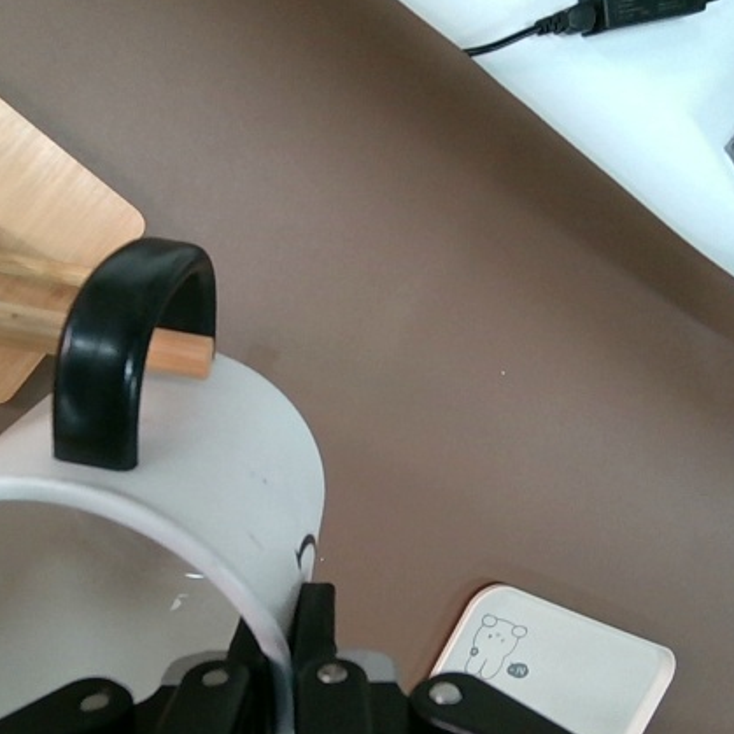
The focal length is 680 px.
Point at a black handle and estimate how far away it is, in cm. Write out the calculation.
Pixel: (151, 284)
Opposite edges: (59, 457), (190, 243)
Apparent size = sqrt((190 - 59)^2 + (457 - 243)^2) = 251 px
Real size: about 4.7 cm
Depth = focal length * real size / apparent size = 680 * 4.7 / 251 = 12.7 cm
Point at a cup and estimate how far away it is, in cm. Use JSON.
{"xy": [141, 517], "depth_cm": 11.4}
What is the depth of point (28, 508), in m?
0.177
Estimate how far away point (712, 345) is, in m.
0.672
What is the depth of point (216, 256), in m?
0.477
